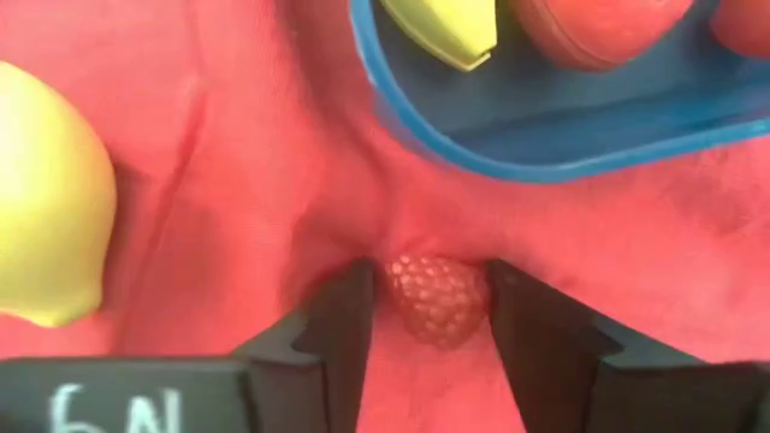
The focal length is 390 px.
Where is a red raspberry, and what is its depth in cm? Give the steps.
Position in the image: (436, 296)
Endpoints: (435, 255), (435, 347)
Span in the image = 347 - 255 = 92 px
Physical span ≈ 2.4 cm
Distance = focal length * physical span / span in the image = 390 * 2.4 / 92 = 10.2 cm
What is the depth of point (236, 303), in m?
0.10
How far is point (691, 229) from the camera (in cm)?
11.4
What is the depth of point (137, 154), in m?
0.10
